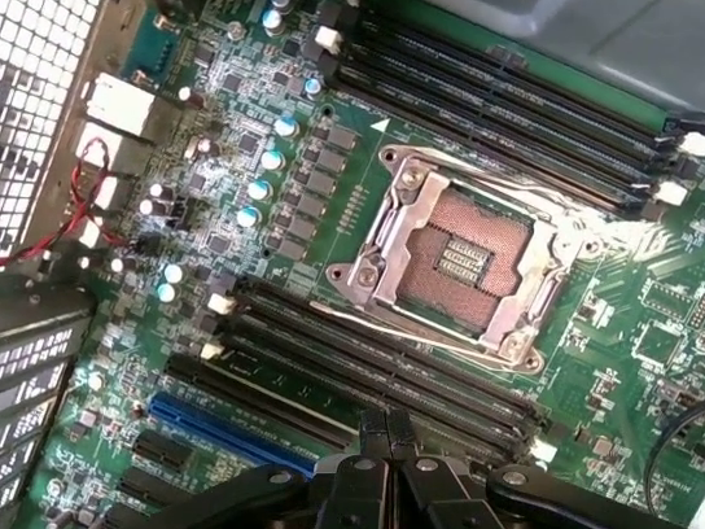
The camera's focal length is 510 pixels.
Find out if pixel (185, 376) is farther than 100 mm from the camera
[A] No
[B] Yes
Answer:
[B] Yes
Which is closer: pixel (289, 471), pixel (196, 484)?
[A] pixel (196, 484)
[B] pixel (289, 471)
Answer:
[B] pixel (289, 471)
Is the cpu socket at (471, 265) less than 100 mm from the camera?
[A] No
[B] Yes
Answer:
[A] No
What distance separates pixel (60, 300) from the camera?
[A] 217 mm
[B] 408 mm
[C] 767 mm
[D] 115 mm
Answer:
[A] 217 mm
If I'm looking through this camera, how far away is pixel (337, 473)?
[A] 204 mm
[B] 52 mm
[C] 404 mm
[D] 103 mm
Answer:
[D] 103 mm
Estimate the distance that separates pixel (185, 376) and the cpu socket at (471, 265).
[A] 133 mm
[B] 282 mm
Answer:
[A] 133 mm
